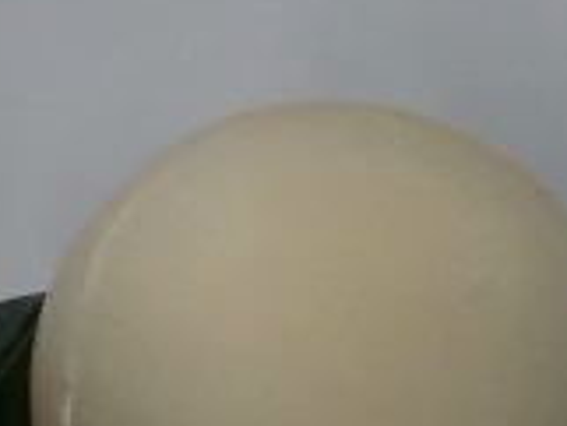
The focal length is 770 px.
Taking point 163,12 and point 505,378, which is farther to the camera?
point 163,12

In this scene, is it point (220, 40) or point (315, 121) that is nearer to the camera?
point (315, 121)

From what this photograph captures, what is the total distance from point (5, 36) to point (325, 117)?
0.329 feet

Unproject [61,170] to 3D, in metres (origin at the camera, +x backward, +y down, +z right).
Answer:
(-0.147, -0.008, -0.043)

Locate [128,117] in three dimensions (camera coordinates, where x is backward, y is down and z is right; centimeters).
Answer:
(-15.1, -1.8, -3.1)

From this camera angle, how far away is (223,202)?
0.255 ft

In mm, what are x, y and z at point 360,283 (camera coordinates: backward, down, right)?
(-74, 7, 7)

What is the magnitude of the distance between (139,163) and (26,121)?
24mm

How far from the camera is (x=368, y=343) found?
0.073 m

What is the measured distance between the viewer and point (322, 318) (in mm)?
73

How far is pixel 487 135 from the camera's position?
151 millimetres

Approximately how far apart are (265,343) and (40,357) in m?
0.025

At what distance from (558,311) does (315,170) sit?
0.092 feet

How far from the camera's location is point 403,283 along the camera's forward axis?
7.4 centimetres

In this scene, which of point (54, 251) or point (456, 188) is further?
point (54, 251)

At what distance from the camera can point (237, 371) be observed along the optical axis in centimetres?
7.3

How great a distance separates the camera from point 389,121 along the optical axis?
0.268ft

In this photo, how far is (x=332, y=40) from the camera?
0.158 meters

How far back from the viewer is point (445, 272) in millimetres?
75

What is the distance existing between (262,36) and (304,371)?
99 mm
